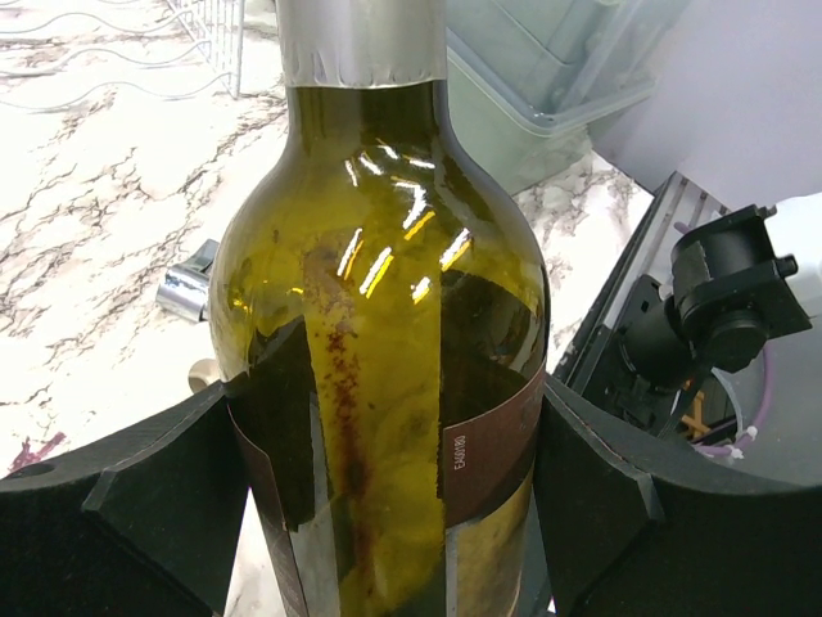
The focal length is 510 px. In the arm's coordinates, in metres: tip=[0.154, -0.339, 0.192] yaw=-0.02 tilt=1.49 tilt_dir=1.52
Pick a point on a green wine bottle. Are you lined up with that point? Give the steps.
Green wine bottle: at (380, 307)
Spot straight below the gripper: (392, 378)
Error right in the picture ≈ -0.022 m
Error up in the picture ≈ -0.023 m (measured parallel to the ground, though from here the point appears above the landing spot)
Picture right, in the arm's axes = (cos(yaw), sin(yaw)) = (cos(-0.02), sin(-0.02)) = (1.000, -0.020)
Picture up, in the arm's axes = (-sin(yaw), cos(yaw)) = (0.020, 1.000)
Move = error right × picture right + error up × picture up = -0.022 × (1.000, -0.020) + (-0.023) × (0.020, 1.000) = (-0.022, -0.023) m
Goal = tip + move = (0.154, -0.339) + (-0.022, -0.023) = (0.132, -0.362) m
Length of the move = √((-0.022)² + (-0.023)²) = 0.032 m
Lined up (within 0.02 m)? 0.032 ≥ 0.02, so no
